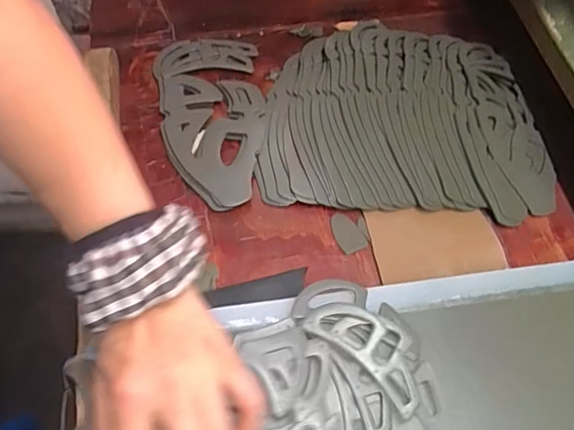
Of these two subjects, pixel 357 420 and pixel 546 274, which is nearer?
pixel 357 420

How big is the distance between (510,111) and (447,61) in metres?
0.088

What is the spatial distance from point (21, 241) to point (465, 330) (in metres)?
1.325

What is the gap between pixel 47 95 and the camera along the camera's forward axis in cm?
28.8

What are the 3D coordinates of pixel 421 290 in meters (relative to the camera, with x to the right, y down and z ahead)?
(0.108, 0.061, 0.411)

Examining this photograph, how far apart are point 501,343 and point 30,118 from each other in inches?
14.27

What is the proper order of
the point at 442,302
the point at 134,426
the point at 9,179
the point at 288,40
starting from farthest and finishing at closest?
the point at 9,179, the point at 288,40, the point at 442,302, the point at 134,426

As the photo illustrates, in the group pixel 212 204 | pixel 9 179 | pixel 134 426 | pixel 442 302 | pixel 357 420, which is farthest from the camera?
pixel 9 179

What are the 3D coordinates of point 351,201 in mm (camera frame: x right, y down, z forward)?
(63, -13, 492)

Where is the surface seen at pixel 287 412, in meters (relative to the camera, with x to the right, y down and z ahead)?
(0.000, 0.136, 0.350)

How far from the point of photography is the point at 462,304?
40.7 cm

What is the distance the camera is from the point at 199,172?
0.506 m

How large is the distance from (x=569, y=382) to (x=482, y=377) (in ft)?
0.203

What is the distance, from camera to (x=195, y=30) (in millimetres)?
614

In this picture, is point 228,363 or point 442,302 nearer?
point 228,363

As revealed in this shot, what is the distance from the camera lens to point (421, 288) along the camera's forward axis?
0.412m

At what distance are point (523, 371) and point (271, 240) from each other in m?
0.235

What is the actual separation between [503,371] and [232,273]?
0.772ft

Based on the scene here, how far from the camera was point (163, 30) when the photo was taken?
2.004 ft

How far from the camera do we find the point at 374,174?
0.496m

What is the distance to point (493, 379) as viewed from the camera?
378 millimetres

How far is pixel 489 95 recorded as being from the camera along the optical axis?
0.545m

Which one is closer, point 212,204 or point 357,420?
point 357,420
